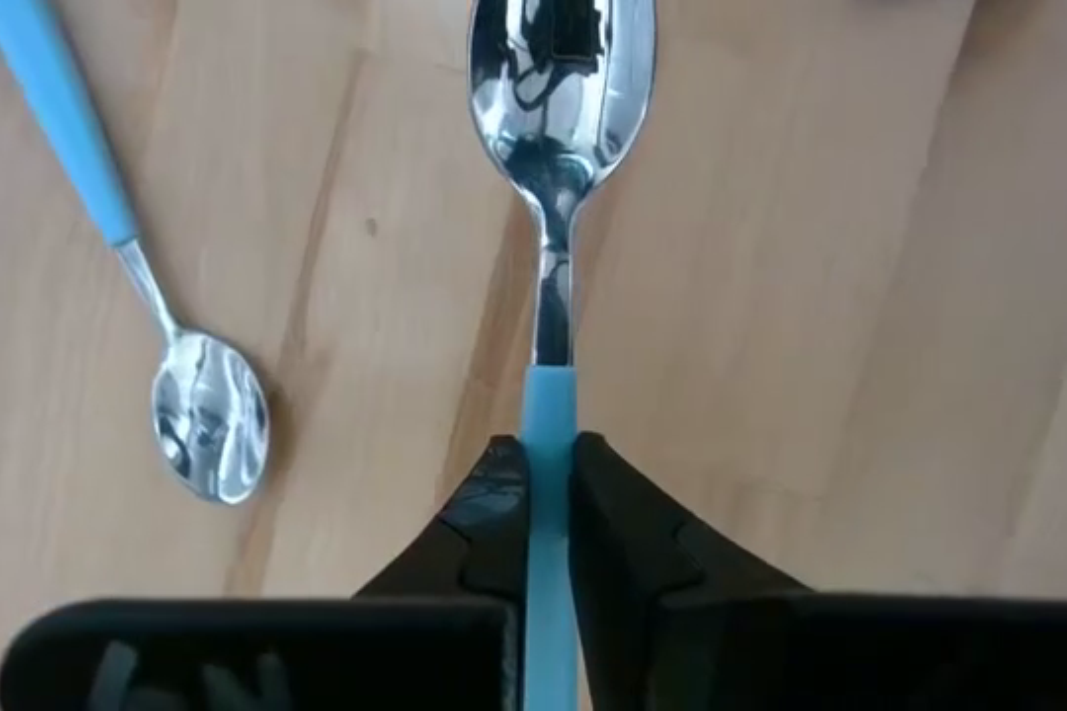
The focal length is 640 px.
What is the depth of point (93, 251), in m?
0.163
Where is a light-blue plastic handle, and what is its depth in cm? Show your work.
Pixel: (68, 117)
Endpoints: (42, 126), (89, 101)
Size in the image = √((89 − 42)² + (126 − 101)²) = 53 px
Actual size ≈ 1.3 cm
Distance from the camera = focal length × actual size ÷ size in the image = 640 × 1.3 ÷ 53 = 15.7 cm
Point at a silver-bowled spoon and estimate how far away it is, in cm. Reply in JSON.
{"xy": [210, 395], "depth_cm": 15.3}
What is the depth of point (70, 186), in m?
0.163
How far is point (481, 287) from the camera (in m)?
0.159
